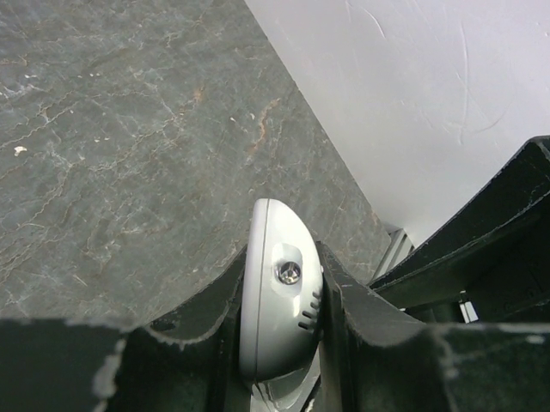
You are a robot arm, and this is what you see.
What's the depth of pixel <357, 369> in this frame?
6.0 cm, roughly.

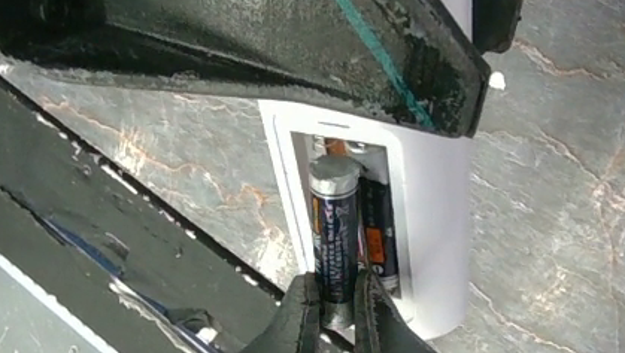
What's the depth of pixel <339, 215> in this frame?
13.1 cm, roughly.

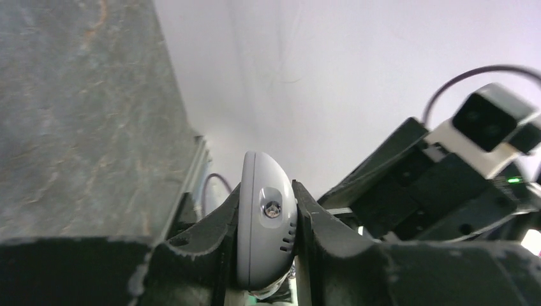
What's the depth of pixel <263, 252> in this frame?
7.9 cm, roughly.

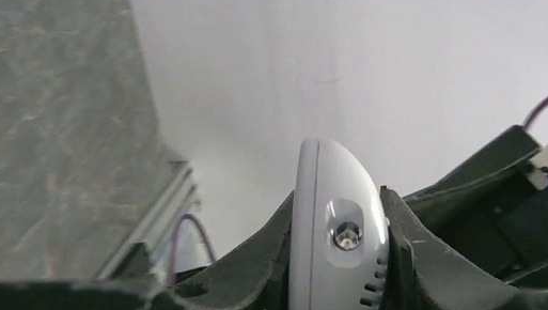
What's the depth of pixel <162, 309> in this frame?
4.0 cm, roughly.

